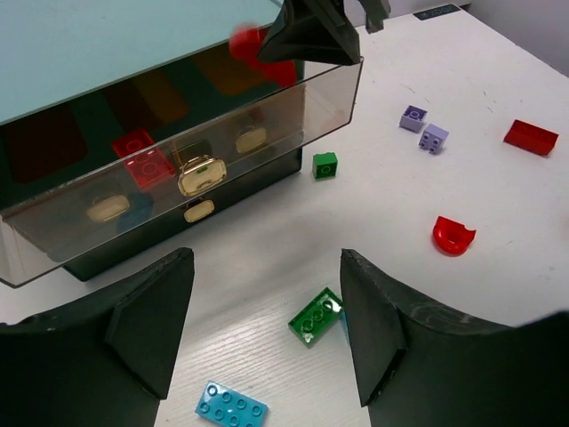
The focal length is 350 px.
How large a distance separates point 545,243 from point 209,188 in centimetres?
43.7

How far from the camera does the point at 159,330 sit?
4.24 inches

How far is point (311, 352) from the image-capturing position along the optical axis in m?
0.380

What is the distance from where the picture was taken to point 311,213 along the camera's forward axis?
1.580 feet

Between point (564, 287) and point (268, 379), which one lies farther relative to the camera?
point (564, 287)

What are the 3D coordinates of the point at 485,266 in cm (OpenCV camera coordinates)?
(25.9, 6.2, 43.0)

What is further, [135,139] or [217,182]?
[135,139]

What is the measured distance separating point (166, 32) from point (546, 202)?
0.524m

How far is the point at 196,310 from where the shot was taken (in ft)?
1.343

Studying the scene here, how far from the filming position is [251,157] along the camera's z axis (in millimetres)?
304

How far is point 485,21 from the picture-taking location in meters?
0.803

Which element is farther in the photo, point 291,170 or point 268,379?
point 291,170

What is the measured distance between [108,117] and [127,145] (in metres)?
0.080

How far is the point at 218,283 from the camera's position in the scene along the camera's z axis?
0.428 m

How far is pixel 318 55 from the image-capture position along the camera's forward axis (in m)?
0.246

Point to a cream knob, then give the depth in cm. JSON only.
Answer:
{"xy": [201, 174], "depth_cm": 26.5}

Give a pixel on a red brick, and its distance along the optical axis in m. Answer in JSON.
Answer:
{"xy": [142, 162], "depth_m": 0.242}

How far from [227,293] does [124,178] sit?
218 mm

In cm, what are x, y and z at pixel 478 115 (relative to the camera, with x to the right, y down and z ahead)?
(33.8, -17.1, 58.2)
